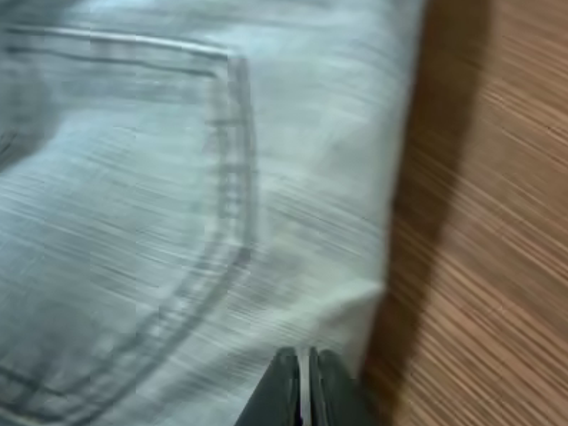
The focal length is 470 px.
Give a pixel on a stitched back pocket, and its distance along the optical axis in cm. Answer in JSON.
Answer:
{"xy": [76, 202], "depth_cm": 18.0}

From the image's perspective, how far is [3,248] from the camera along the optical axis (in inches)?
7.16

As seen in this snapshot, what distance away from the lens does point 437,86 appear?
172 millimetres

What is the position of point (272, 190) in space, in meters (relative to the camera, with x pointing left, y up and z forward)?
(0.004, 0.008, 0.161)

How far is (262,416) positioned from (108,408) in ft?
0.331

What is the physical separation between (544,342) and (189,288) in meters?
0.108

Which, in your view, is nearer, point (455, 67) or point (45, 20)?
point (455, 67)

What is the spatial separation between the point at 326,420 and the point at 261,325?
8.0 cm

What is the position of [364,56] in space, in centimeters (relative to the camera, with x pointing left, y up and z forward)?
(-3.1, 6.0, 17.3)

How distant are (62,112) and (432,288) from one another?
0.172 metres

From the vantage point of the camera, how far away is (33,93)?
0.710 feet

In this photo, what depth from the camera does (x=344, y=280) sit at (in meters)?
0.144

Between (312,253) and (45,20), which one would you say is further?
(45,20)

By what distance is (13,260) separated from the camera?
0.177 meters

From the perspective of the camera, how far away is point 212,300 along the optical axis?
15.0cm

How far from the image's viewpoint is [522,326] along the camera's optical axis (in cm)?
13.1

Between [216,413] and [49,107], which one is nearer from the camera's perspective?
[216,413]

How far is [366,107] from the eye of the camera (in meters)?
0.168
